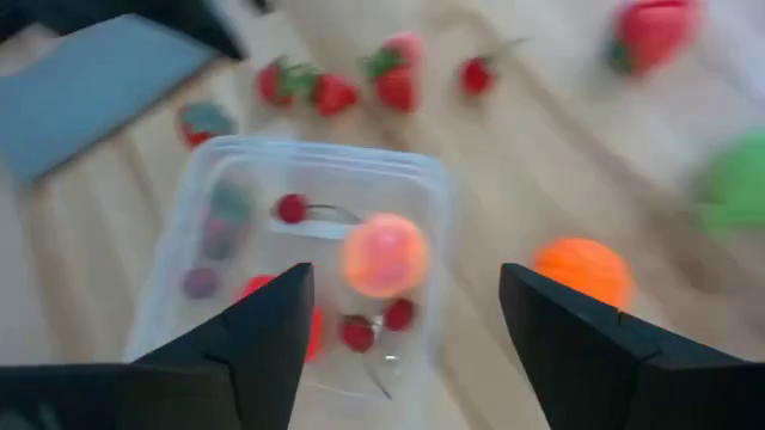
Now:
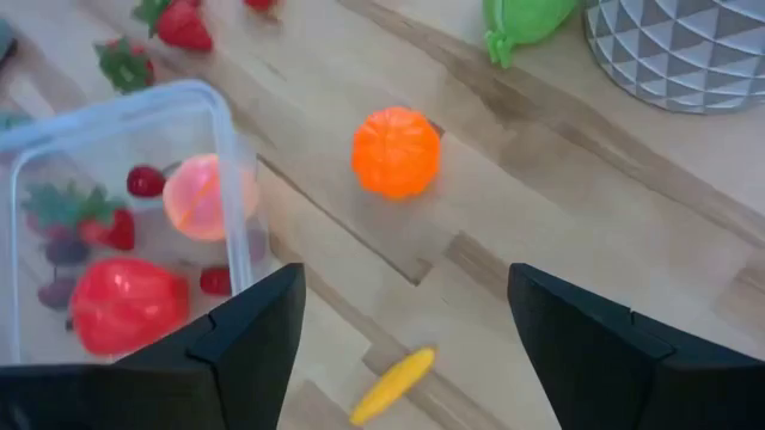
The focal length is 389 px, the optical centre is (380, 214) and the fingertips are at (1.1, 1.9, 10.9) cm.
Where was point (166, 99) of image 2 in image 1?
[393, 162]
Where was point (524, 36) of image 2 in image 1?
[746, 209]
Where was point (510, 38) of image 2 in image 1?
[731, 208]
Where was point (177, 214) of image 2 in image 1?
[354, 265]
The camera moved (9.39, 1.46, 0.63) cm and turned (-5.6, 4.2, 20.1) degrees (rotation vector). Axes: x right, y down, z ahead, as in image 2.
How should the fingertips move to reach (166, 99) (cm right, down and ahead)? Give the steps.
Same point in image 1: (393, 162)
Lens distortion: small
With the camera's turn undone = (393, 162) rotated by (5.6, -4.2, -20.1) degrees = (339, 127)
Shift in x = 339 - 166 = 173 px
Pixels from centre = 339 - 380 = -41 px
Depth = (focal length * move right - pixels from centre * move ahead) / shift = (389 * 9.39 - (-41) * 0.63) / 173 = (3652.71 - (-25.83)) / 173 = 3678.54 / 173 = 21.3 cm
Right of the camera = (x - centre x) * depth / focal length = (166 - 380) * 21.3 / 389 = -11.7 cm
Down from the camera = (y - centre y) * depth / focal length = (99 - 214) * 21.3 / 389 = -6.3 cm
Offset = (right, down, depth) - fingertips = (-11.7, -6.3, 21.3) - (1.1, 1.9, 10.9) = (-12.8, -8.2, 10.4) cm
Between the fingers? no
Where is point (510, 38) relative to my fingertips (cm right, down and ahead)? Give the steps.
Same point in image 1: (731, 208)
Lens distortion: small
With the camera's turn undone = (731, 208) rotated by (5.6, -4.2, -20.1) degrees = (661, 61)
Shift in x = 661 - 510 = 151 px
Pixels from centre = 661 - 380 = 281 px
Depth = (focal length * move right - pixels from centre * move ahead) / shift = (389 * 9.39 - 281 * 0.63) / 151 = (3652.71 - 177.03) / 151 = 3475.68 / 151 = 23.0 cm
Right of the camera = (x - centre x) * depth / focal length = (510 - 380) * 23.0 / 389 = 7.7 cm
Down from the camera = (y - centre y) * depth / focal length = (38 - 214) * 23.0 / 389 = -10.4 cm
Offset = (right, down, depth) - fingertips = (7.7, -10.4, 23.0) - (1.1, 1.9, 10.9) = (6.6, -12.3, 12.1) cm
Between the fingers? no
